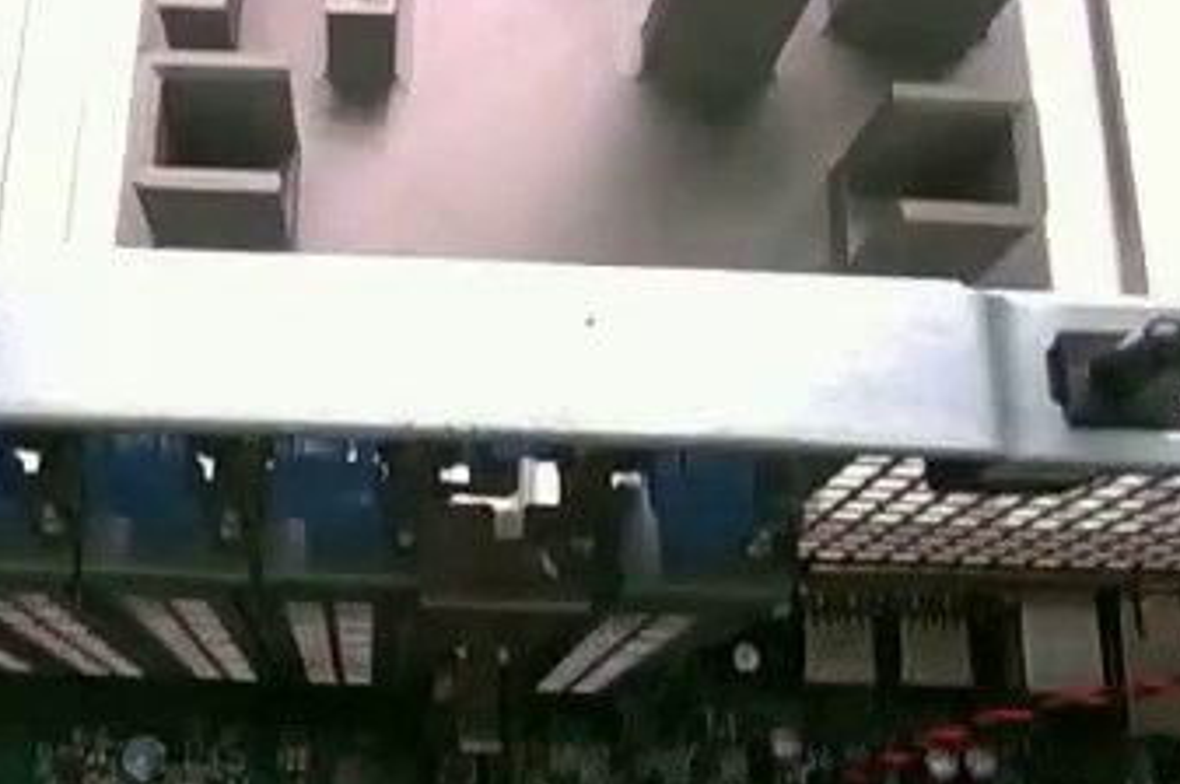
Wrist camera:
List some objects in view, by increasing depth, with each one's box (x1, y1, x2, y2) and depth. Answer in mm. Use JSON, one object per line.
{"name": "gray rectangular plastic post", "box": [133, 52, 298, 252], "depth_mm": 297}
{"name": "gray rectangular plastic post", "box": [830, 84, 1047, 284], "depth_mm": 298}

